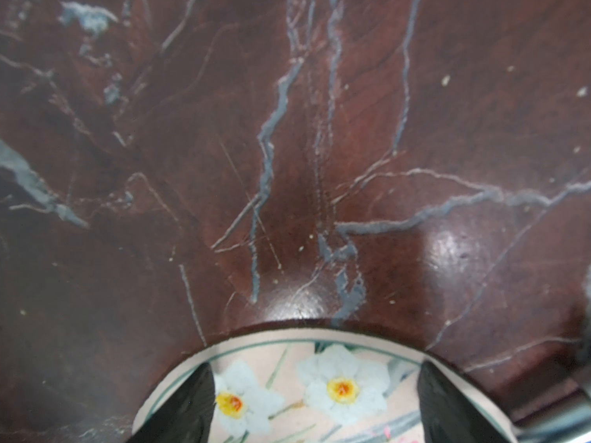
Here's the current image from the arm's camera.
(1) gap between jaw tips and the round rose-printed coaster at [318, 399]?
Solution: approx. 14 mm
